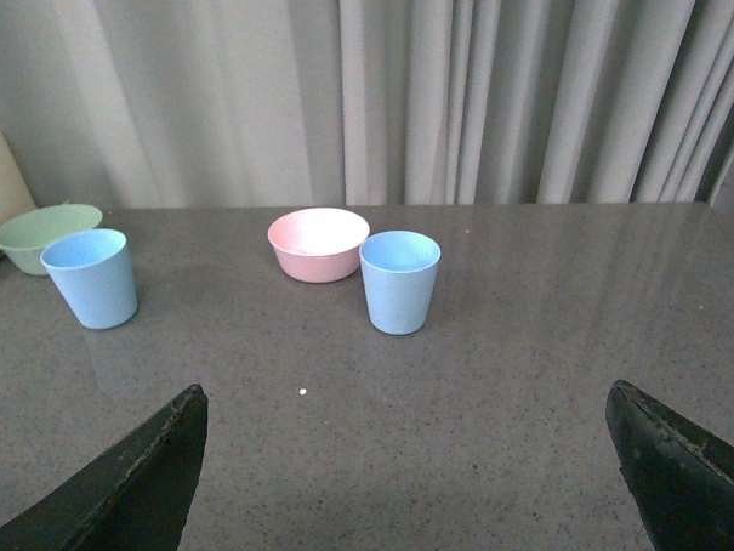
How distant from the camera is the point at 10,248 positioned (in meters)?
0.57

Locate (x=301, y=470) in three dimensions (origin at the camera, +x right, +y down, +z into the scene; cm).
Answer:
(-4.8, 14.4, 35.2)

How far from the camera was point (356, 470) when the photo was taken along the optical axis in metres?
0.35

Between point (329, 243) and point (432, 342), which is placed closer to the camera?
point (432, 342)

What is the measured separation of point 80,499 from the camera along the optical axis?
0.07 metres

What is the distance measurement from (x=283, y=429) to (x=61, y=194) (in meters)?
0.61

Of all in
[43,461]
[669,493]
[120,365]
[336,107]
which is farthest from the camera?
[336,107]

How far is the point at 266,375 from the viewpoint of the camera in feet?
1.43

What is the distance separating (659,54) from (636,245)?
24.2 cm

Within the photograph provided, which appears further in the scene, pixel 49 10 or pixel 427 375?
pixel 49 10

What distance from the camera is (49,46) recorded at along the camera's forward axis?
0.64m

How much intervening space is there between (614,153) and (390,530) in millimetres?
627

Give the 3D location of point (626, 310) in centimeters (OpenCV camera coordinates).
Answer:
(28.1, 3.8, 52.0)

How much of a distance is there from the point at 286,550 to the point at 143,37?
633 millimetres

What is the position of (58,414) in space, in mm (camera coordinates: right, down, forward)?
(-259, 117, 398)

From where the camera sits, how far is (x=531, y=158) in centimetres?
74.4

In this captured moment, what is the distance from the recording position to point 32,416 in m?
0.40

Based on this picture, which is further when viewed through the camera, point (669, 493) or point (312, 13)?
point (312, 13)

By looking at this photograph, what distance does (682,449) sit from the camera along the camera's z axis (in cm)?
7.8

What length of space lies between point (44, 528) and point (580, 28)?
72.5 centimetres

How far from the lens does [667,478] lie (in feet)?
0.27

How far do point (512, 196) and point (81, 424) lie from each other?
0.65 m

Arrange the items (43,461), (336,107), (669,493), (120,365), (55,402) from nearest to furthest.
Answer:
1. (669,493)
2. (43,461)
3. (55,402)
4. (120,365)
5. (336,107)
